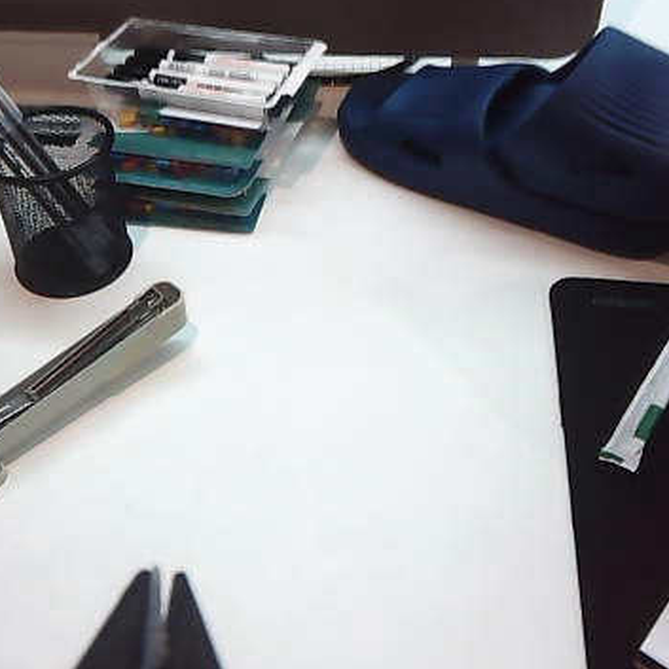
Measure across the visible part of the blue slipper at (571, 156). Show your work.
Actual size ≈ 13.4 cm
Opposite edges: (548, 230), (613, 29)
Size in the image = √((613 − 548)² + (230 − 29)²) = 211 px
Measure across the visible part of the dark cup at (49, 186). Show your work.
Actual size ≈ 12.8 cm
Opposite edges: (36, 108), (67, 295)
Size in the image = √((67 − 36)² + (295 − 108)²) = 190 px
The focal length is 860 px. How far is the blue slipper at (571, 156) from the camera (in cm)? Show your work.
Distance from the camera = focal length × actual size / size in the image = 860 × 13.4 / 211 = 54.6 cm
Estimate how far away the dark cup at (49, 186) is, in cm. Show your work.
Distance from the camera = focal length × actual size / size in the image = 860 × 12.8 / 190 = 57.9 cm
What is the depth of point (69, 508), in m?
0.46
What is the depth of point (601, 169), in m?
0.54
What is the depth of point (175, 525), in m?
0.44
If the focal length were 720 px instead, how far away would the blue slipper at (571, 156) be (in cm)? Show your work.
Distance from the camera = focal length × actual size / size in the image = 720 × 13.4 / 211 = 45.7 cm
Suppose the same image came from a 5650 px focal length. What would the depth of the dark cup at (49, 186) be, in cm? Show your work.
Distance from the camera = focal length × actual size / size in the image = 5650 × 12.8 / 190 = 380.6 cm
